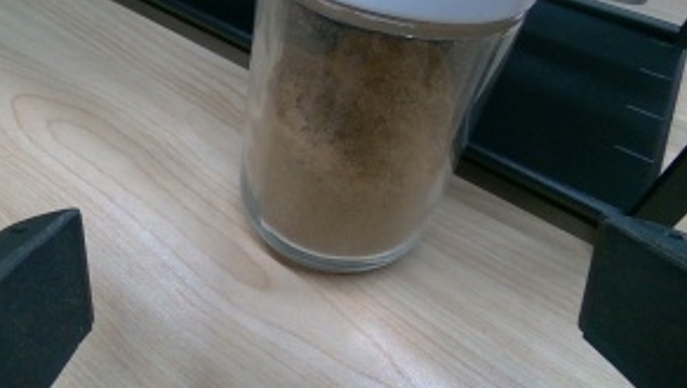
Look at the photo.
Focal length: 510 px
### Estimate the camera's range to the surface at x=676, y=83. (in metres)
0.212 m

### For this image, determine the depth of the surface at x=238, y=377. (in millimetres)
101 mm

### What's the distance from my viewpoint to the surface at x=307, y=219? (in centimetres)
11.0 cm

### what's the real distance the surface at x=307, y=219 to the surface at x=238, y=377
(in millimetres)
35 mm

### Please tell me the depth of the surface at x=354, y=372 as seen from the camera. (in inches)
4.2 in

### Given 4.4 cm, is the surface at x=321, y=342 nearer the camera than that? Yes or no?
No

